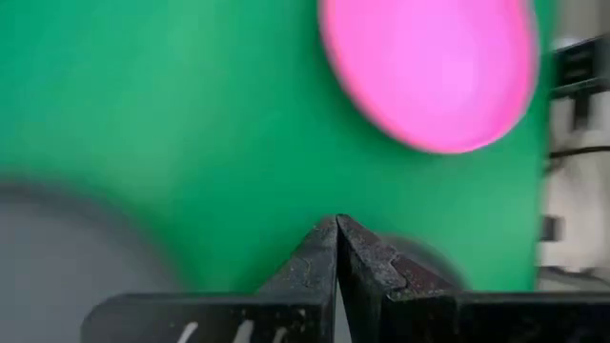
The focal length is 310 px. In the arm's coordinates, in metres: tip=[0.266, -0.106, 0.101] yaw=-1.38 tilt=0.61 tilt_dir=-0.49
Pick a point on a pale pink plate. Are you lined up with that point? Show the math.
Pale pink plate: pixel (433, 57)
Spot straight below the gripper: (263, 220)
Gap right in the picture ≈ 0.147 m
Gap up in the picture ≈ 0.136 m
Picture right, in the arm's axes = (cos(yaw), sin(yaw)) = (cos(-1.38), sin(-1.38)) = (0.190, -0.982)
Picture up, in the arm's axes = (-sin(yaw), cos(yaw)) = (0.982, 0.190)
Move = gap right × picture right + gap up × picture up = 0.147 × (0.190, -0.982) + 0.136 × (0.982, 0.190) = (0.161, -0.119) m
New position = tip + move = (0.266, -0.106) + (0.161, -0.119) = (0.427, -0.225) m
Length of the move = √(0.161² + (-0.119)²) = 0.200 m
Lined up (within 0.02 m)? 0.200 ≥ 0.02, so no
